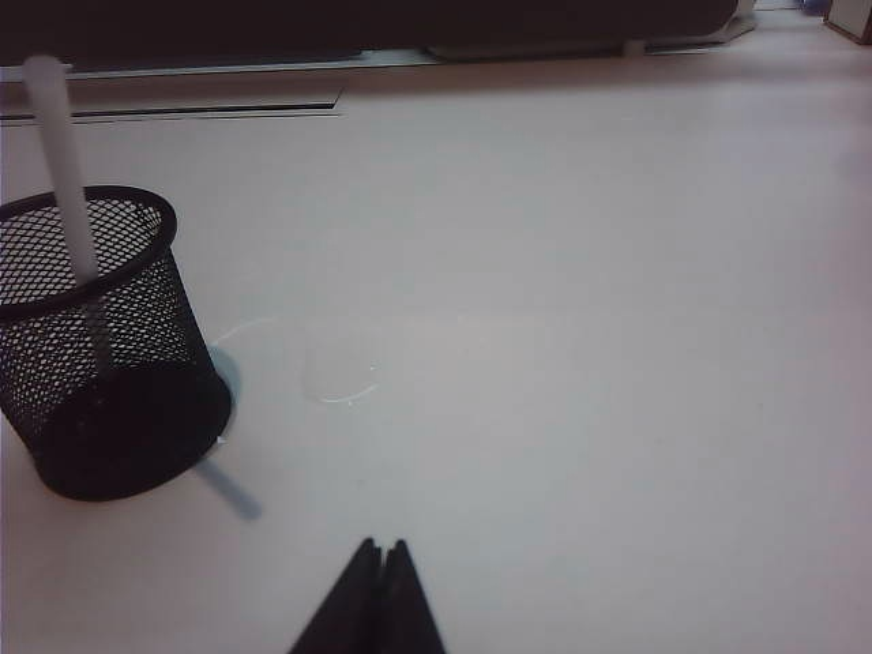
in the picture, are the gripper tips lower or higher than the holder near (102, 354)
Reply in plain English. The gripper tips are lower in the picture.
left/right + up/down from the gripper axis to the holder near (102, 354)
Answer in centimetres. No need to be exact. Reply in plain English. The in-plane displacement from the gripper axis to the holder near (102, 354) amounts to 12 cm to the left and 5 cm down.
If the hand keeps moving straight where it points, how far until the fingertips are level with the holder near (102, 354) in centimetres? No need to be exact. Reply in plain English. The approach-axis offset between the TCP and the holder near (102, 354) is 13 cm.
